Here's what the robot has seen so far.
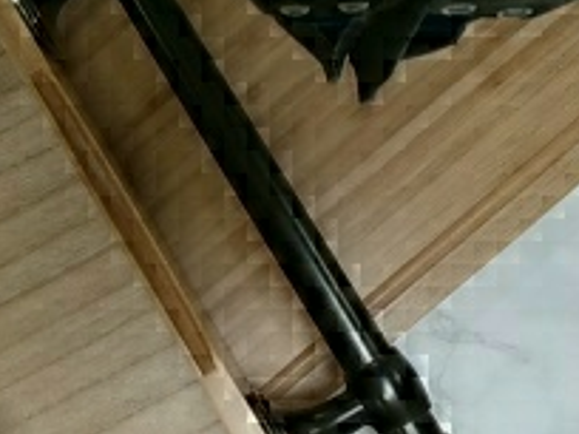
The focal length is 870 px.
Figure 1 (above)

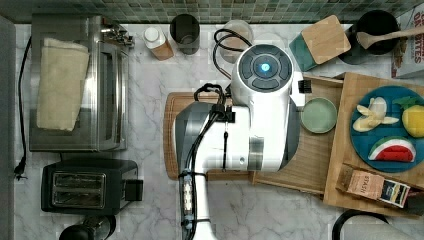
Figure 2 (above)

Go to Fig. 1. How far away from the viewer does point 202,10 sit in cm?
44.8 cm.
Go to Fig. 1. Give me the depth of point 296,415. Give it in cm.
35.6 cm.
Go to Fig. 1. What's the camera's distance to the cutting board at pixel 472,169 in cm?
44.8 cm.
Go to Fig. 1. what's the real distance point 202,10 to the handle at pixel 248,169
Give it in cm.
12.0 cm.
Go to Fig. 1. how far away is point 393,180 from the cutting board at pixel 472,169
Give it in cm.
3.9 cm.
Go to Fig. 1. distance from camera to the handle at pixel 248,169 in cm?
36.9 cm.
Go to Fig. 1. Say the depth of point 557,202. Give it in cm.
45.0 cm.
